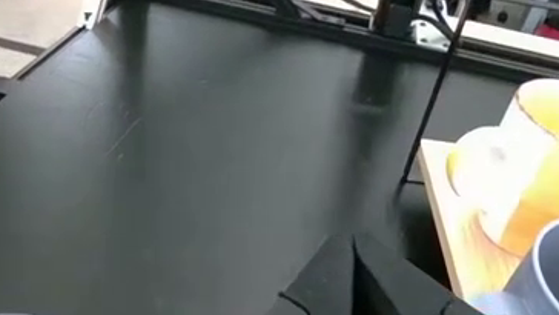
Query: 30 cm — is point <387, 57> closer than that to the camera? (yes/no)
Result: No
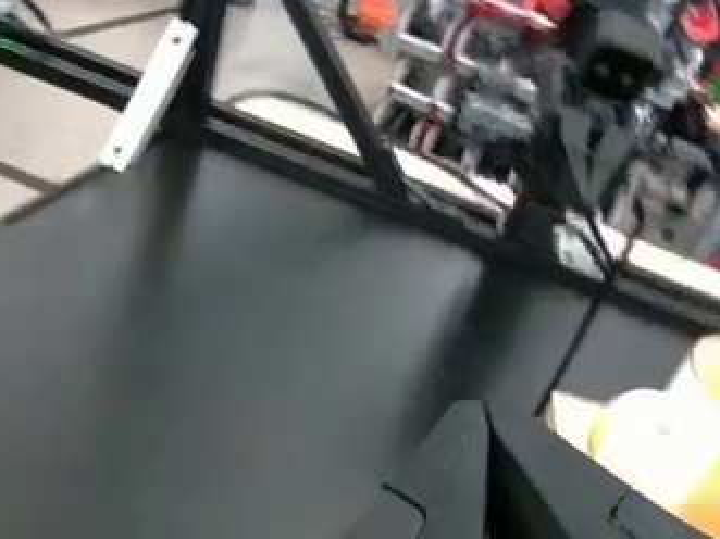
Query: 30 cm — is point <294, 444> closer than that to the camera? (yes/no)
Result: No
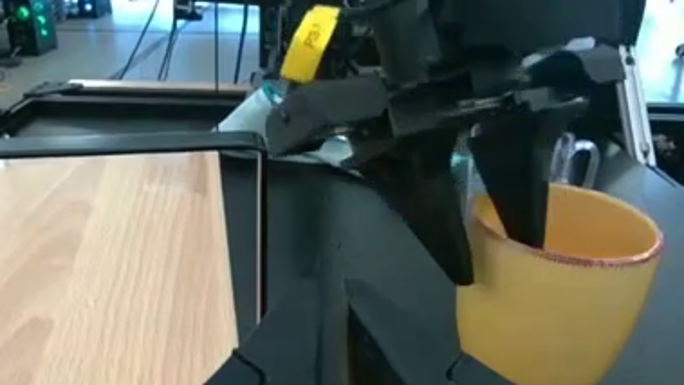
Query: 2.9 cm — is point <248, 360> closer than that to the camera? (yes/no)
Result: No
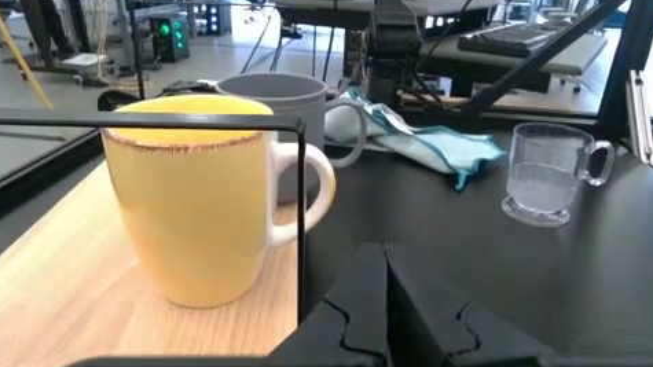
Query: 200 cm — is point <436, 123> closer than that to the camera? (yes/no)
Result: Yes
